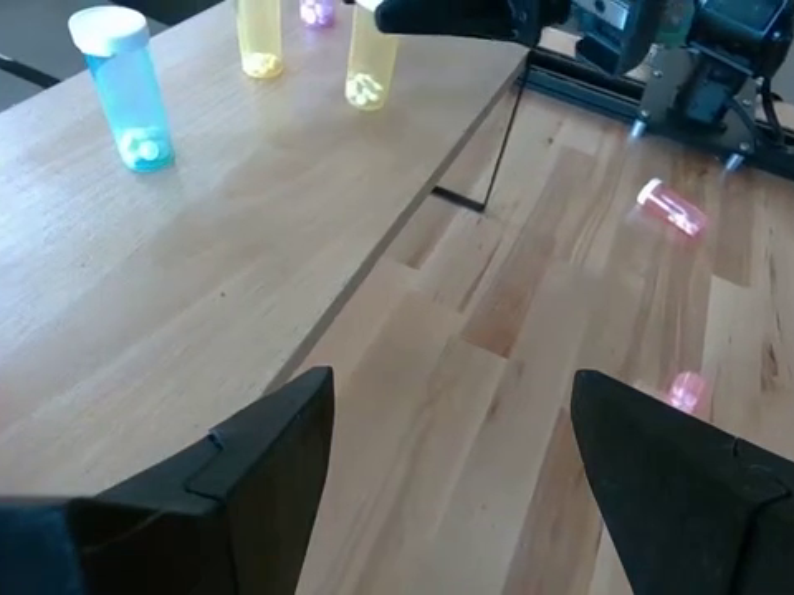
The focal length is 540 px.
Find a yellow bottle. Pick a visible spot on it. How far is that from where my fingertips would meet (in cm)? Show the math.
Where the fingertips would meet: pixel (465, 395), depth ~ 11.0 cm
Yellow bottle: pixel (258, 25), depth ~ 28.2 cm
Forward = object depth - fingertip depth = 28.2 - 11.0 = 17.2 cm
Right of the fingertips ~ -9.3 cm
Down from the fingertips ~ -16.6 cm
Total distance = sqrt(forward**2 + right**2 + down**2) = sqrt(17.2**2 + (-9.3)**2 + (-16.6)**2) = 25.6 cm
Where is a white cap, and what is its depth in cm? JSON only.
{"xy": [108, 27], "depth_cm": 19.7}
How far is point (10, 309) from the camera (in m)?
0.184
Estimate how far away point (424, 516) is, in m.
0.300
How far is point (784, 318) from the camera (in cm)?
43.5
